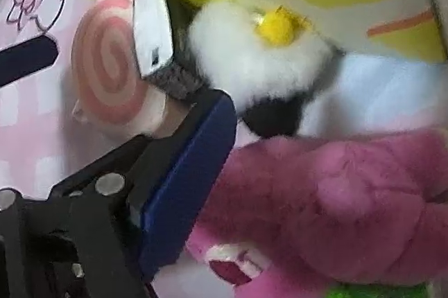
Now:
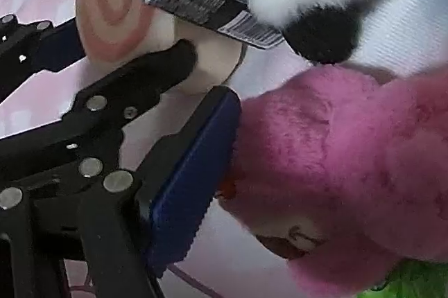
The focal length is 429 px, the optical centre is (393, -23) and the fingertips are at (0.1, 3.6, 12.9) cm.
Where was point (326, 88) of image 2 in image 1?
[274, 148]
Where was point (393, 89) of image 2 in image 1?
[326, 147]
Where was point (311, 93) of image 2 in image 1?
[263, 151]
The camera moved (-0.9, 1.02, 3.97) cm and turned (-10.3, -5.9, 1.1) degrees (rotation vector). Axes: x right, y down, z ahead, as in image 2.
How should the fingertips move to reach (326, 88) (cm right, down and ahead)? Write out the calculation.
Same point in image 1: (274, 148)
Lens distortion: too large to triangulate
Depth: about 11.1 cm
Right of the camera = (x - centre x) * depth / focal length = (326 - 393) * 11.1 / 429 = -1.7 cm
Down from the camera = (y - centre y) * depth / focal length = (88 - (-23)) * 11.1 / 429 = 2.9 cm
From the fingertips = (right, down, depth) - fingertips = (-1.7, 2.9, 11.1) - (0.1, 3.6, 12.9) = (-1.8, -0.7, -1.8) cm
Between the fingers? maybe
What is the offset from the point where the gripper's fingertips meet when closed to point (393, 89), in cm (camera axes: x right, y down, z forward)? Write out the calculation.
Same point in image 1: (326, 147)
Lens distortion: too large to triangulate
Depth: about 9.9 cm
Right of the camera = (x - centre x) * depth / focal length = (393 - 393) * 9.9 / 429 = 0.0 cm
Down from the camera = (y - centre y) * depth / focal length = (89 - (-23)) * 9.9 / 429 = 2.6 cm
From the fingertips = (right, down, depth) - fingertips = (0.0, 2.6, 9.9) - (0.1, 3.6, 12.9) = (-0.1, -1.0, -3.0) cm
Between the fingers? maybe
